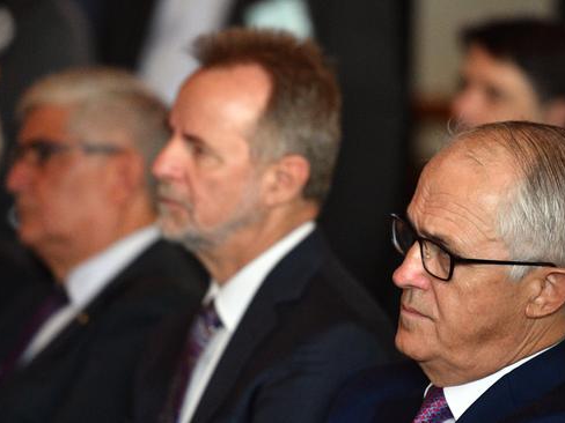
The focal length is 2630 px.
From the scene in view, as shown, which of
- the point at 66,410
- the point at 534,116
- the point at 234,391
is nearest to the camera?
the point at 234,391

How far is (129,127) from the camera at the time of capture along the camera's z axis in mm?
6441

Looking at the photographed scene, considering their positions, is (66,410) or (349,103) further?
(349,103)

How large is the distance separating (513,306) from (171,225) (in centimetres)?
166

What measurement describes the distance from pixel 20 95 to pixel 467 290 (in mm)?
5768

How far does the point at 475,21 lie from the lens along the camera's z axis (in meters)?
11.6

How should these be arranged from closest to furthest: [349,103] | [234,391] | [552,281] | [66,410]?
[552,281]
[234,391]
[66,410]
[349,103]

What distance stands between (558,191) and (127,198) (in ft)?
9.51

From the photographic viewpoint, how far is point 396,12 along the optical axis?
856cm

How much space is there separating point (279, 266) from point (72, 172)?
1.57 m

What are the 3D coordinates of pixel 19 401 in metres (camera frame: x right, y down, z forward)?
(-0.58, 0.42, 5.81)

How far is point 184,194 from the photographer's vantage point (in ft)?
17.2

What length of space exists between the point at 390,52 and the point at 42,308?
7.40 feet

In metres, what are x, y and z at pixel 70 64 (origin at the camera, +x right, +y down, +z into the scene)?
(-0.74, -0.52, 9.22)

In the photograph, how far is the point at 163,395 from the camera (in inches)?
208

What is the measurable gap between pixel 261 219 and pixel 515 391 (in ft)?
5.01

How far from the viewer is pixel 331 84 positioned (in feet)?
17.3

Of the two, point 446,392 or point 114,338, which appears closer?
point 446,392

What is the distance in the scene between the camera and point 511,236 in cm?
364

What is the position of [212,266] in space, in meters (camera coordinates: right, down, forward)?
(-0.14, 0.11, 5.30)

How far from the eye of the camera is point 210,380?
487 cm

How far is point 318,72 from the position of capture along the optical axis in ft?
17.2

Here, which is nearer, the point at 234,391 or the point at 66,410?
the point at 234,391
